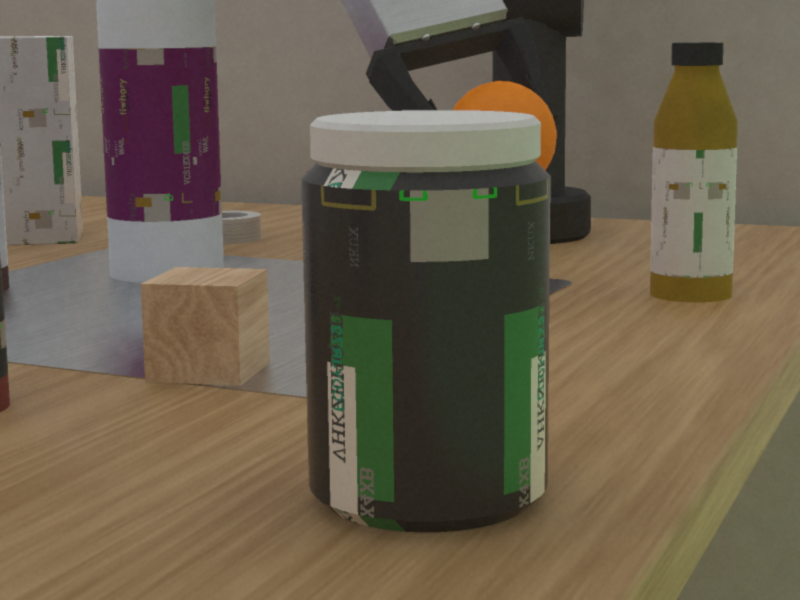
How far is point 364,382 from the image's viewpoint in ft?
1.542

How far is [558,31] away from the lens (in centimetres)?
107.9

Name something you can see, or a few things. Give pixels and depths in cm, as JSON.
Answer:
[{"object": "jar", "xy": [427, 317], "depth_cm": 46.0}, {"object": "bottle", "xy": [694, 180], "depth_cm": 84.6}]

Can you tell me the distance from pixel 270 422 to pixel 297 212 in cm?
68.2

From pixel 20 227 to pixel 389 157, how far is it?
713 mm

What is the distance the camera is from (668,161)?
0.852 meters

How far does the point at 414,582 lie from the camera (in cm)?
43.8

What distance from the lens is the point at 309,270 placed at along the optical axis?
485 mm

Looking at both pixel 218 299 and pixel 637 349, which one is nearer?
pixel 218 299

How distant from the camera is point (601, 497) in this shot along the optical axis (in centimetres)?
51.3

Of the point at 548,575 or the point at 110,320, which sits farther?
the point at 110,320

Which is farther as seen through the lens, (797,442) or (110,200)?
(797,442)

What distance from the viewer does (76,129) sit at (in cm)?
115.1

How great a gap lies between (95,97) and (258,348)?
807 mm

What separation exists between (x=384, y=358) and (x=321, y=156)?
0.070 meters

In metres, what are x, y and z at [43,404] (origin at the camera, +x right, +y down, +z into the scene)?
(-0.159, 0.047, 0.647)

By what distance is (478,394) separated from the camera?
0.468m

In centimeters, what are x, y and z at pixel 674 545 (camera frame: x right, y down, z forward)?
(9.2, 8.2, 48.3)
